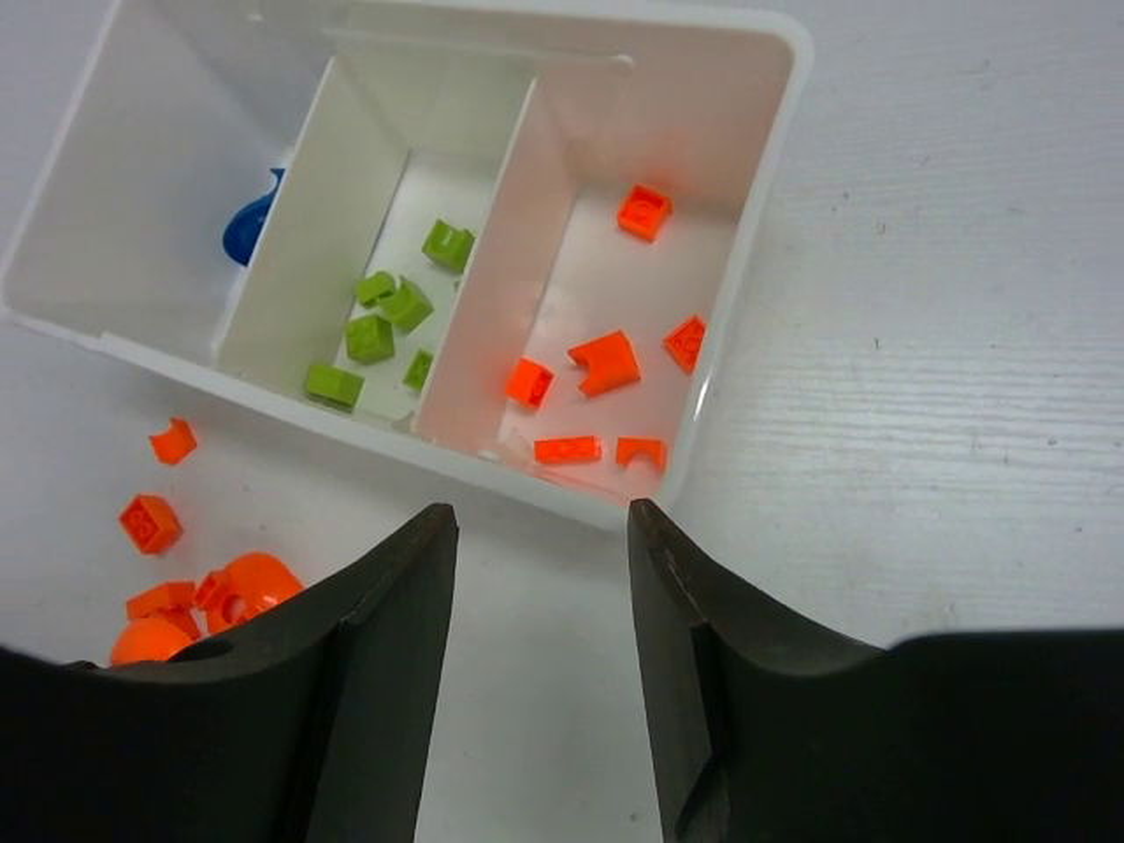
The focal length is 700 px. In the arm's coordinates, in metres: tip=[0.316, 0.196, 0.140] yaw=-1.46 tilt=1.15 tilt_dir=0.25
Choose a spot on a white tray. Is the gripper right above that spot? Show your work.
White tray: at (757, 213)
Where the gripper would land: (574, 528)
Gap right in the picture ≈ 0.051 m
Gap up in the picture ≈ 0.076 m
Picture right, in the arm's axes = (cos(yaw), sin(yaw)) = (cos(-1.46), sin(-1.46)) = (0.111, -0.994)
Picture up, in the arm's axes = (-sin(yaw), cos(yaw)) = (0.994, 0.111)
Move = gap right · picture right + gap up · picture up = 0.051 · (0.111, -0.994) + 0.076 · (0.994, 0.111) = (0.081, -0.042) m
Target = tip + move = (0.316, 0.196) + (0.081, -0.042) = (0.397, 0.154) m
Length of the move = √(0.081² + (-0.042)²) = 0.091 m
Lined up (within 0.02 m)? 0.091 ≥ 0.02, so no
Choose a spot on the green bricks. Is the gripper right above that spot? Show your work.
Green bricks: at (378, 324)
Where the gripper would land: (574, 528)
Gap right in the picture ≈ -0.106 m
Gap up in the picture ≈ 0.097 m
Picture right, in the arm's axes = (cos(yaw), sin(yaw)) = (cos(-1.46), sin(-1.46)) = (0.111, -0.994)
Picture up, in the arm's axes = (-sin(yaw), cos(yaw)) = (0.994, 0.111)
Move = gap right · picture right + gap up · picture up = -0.106 · (0.111, -0.994) + 0.097 · (0.994, 0.111) = (0.085, 0.116) m
Target = tip + move = (0.316, 0.196) + (0.085, 0.116) = (0.401, 0.312) m
Length of the move = √(0.085² + 0.116²) = 0.144 m
Lined up (within 0.02 m)? 0.144 ≥ 0.02, so no
